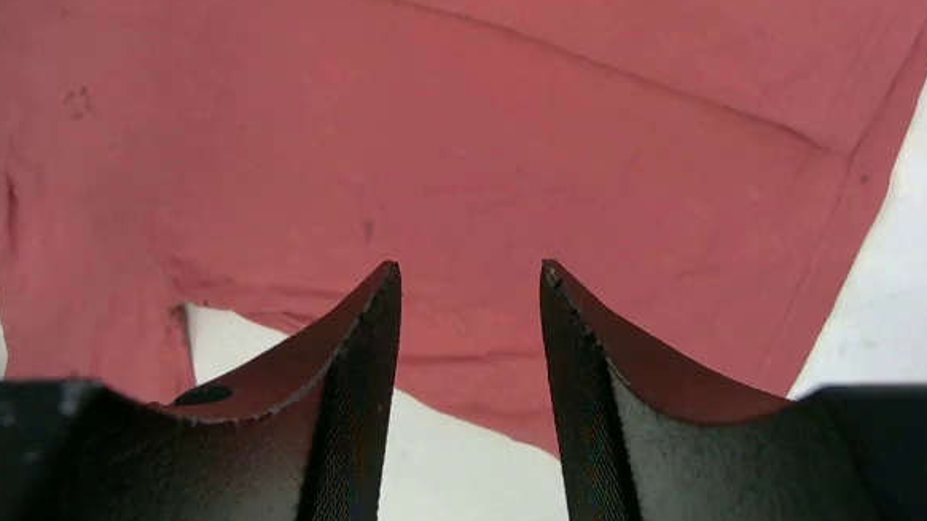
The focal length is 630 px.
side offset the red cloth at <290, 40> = 12.1 centimetres to the left.
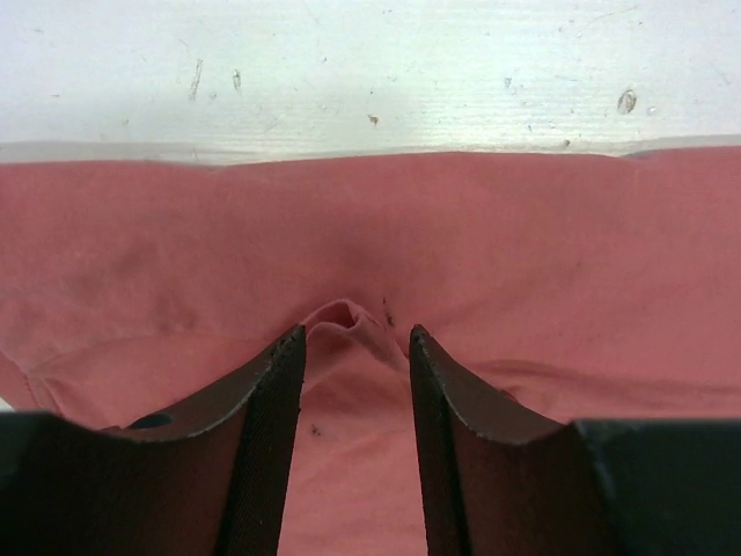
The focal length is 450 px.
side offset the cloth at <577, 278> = 9.0 centimetres to the right.
